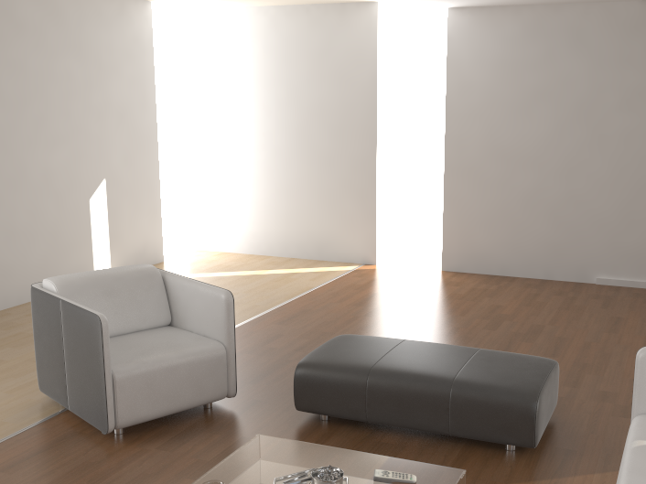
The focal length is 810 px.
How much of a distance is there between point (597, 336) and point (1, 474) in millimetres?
3994

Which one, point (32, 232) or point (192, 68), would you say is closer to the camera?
point (32, 232)

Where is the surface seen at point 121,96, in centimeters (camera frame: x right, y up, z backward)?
(-189, 136, -781)

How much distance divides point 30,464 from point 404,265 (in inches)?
197

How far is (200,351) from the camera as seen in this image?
4.32m

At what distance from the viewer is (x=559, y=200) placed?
7427 millimetres

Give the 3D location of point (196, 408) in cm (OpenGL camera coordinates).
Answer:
(-70, -92, -450)

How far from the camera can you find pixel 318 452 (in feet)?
10.5

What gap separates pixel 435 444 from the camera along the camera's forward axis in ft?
13.0

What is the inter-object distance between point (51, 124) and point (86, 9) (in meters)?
1.11

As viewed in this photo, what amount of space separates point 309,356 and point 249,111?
4833mm

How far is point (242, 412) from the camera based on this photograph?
14.5 feet

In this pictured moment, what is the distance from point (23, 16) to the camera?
6.68 m

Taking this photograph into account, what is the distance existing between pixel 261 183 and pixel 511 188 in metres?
2.70

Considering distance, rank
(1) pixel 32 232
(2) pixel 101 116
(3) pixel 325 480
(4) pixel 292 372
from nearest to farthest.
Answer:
(3) pixel 325 480
(4) pixel 292 372
(1) pixel 32 232
(2) pixel 101 116

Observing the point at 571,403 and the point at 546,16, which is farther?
the point at 546,16

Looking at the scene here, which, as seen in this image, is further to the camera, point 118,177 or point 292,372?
point 118,177

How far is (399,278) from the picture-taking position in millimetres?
7685

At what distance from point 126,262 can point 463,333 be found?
3.68 metres

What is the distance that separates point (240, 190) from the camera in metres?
8.86

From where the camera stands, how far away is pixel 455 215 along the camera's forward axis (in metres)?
7.88

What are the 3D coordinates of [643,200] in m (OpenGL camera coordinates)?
(2.87, 0.37, -7.11)

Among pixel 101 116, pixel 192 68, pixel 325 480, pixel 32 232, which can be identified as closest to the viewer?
pixel 325 480
